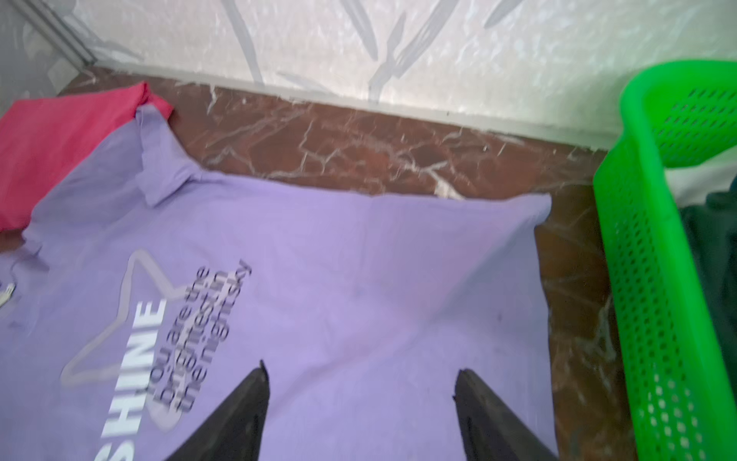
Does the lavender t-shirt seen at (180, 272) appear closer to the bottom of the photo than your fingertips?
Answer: Nope.
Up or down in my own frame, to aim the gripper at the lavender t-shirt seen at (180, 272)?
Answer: The gripper should go down.
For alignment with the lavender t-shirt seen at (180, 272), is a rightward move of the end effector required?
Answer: Nope.
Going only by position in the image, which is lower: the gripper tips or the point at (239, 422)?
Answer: In the image, the point at (239, 422) appears lower than the gripper tips.
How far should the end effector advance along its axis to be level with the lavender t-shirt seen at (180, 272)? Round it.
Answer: It's 18 cm.
